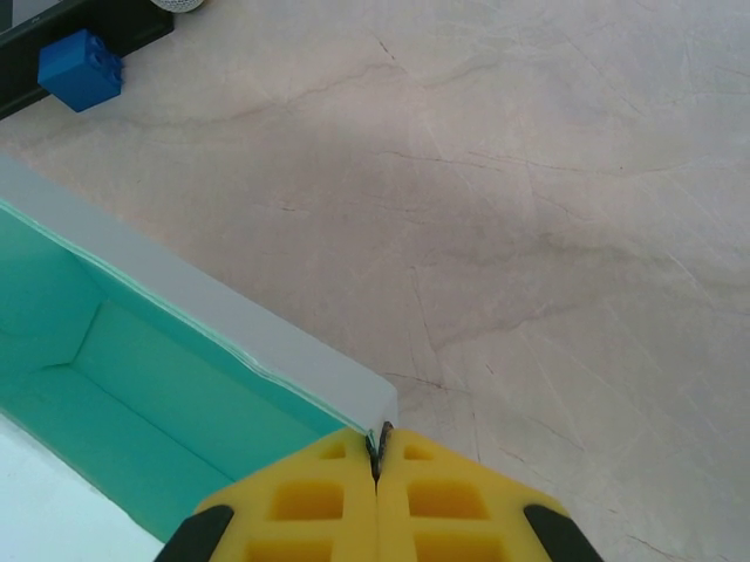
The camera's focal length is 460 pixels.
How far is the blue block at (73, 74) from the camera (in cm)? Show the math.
Real size ≈ 5.1 cm
Endpoints: (45, 88), (114, 55)
Apparent size = √((114 − 45)² + (88 − 55)²) = 76 px
Distance = focal length × real size / apparent size = 460 × 5.1 / 76 = 30.9 cm
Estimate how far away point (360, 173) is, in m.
0.25
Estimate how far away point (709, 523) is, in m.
0.16
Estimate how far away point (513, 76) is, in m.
0.24
